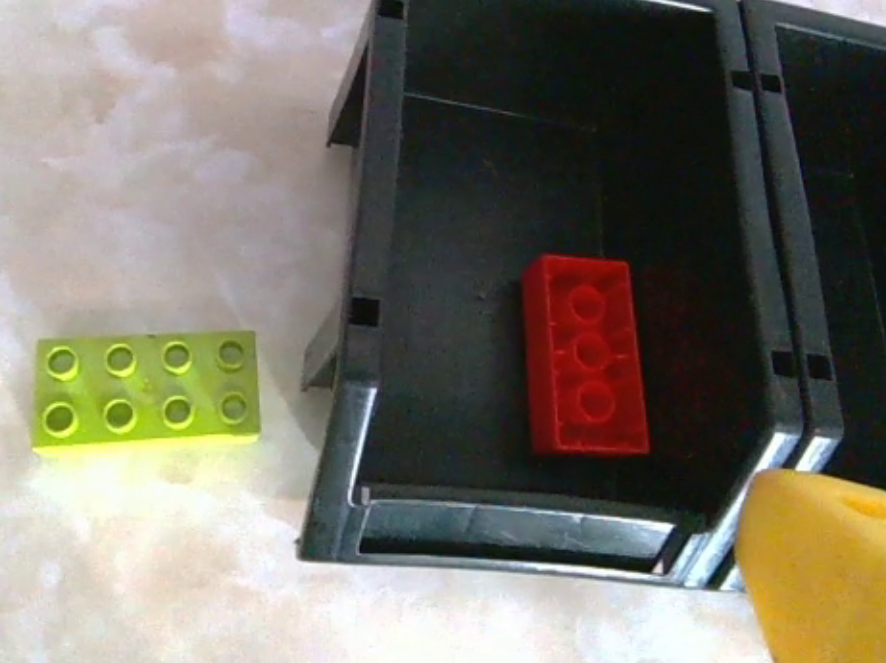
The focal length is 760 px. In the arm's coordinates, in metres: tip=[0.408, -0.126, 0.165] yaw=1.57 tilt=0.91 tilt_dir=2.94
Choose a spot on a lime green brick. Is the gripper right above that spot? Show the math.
Lime green brick: pixel (179, 387)
Going straight down, the gripper lands at: (240, 544)
Offset right in the image: about -0.023 m
Offset up in the image: about 0.042 m
Image right, in the arm's axes = (cos(yaw), sin(yaw)) = (cos(1.57), sin(1.57)) = (0.001, 1.000)
Image up, in the arm's axes = (-sin(yaw), cos(yaw)) = (-1.000, 0.001)
Move = offset right * image right + offset up * image up = -0.023 * (0.001, 1.000) + 0.042 * (-1.000, 0.001) = (-0.042, -0.023) m
New position = tip + move = (0.408, -0.126) + (-0.042, -0.023) = (0.366, -0.149) m
Distance to move = sqrt((-0.042)^2 + (-0.023)^2) = 0.048 m
Lined up (within 0.02 m)? 0.048 >= 0.02, so no
